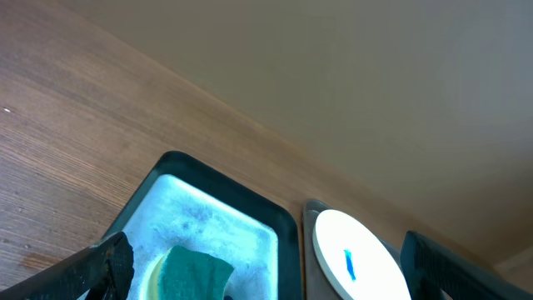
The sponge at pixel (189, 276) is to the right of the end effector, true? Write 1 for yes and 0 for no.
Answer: 0
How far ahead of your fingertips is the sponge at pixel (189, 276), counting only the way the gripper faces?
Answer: The forward distance from the fingertips along the gripper's axis to the sponge at pixel (189, 276) is 8.2 cm.
